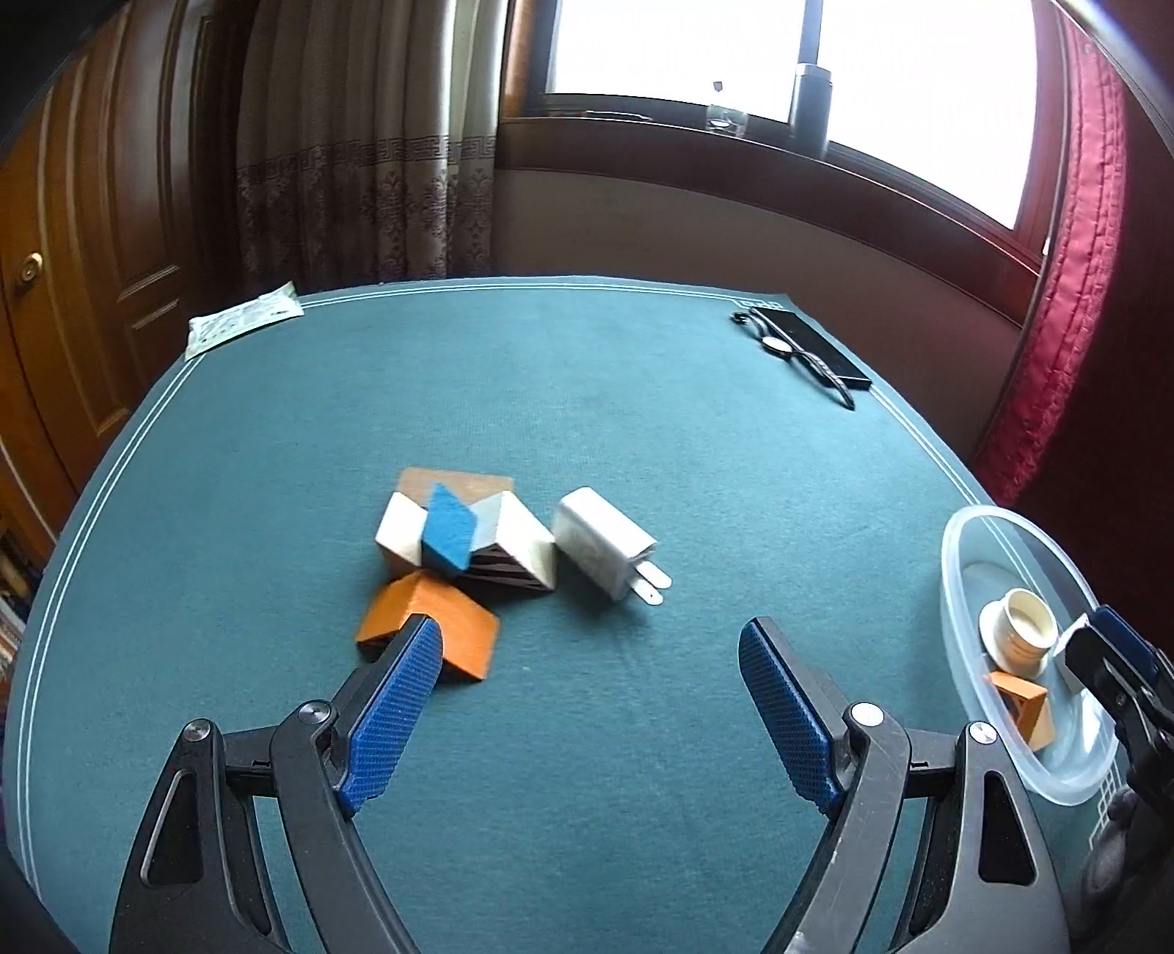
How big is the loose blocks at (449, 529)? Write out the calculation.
Actual span ≈ 3.3 cm
Opposite edges: (441, 575), (455, 495)
Span in the image = √((455 - 441)² + (575 - 495)²) = 81 px
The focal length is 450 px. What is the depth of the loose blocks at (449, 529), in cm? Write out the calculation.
Distance = focal length · actual span / span in the image = 450 · 3.3 / 81 = 18.3 cm
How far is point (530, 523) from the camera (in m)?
0.20
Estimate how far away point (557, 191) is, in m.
0.70
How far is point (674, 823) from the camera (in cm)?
13.1
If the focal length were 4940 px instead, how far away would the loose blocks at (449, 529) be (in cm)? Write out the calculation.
Distance = focal length · actual span / span in the image = 4940 · 3.3 / 81 = 201.3 cm
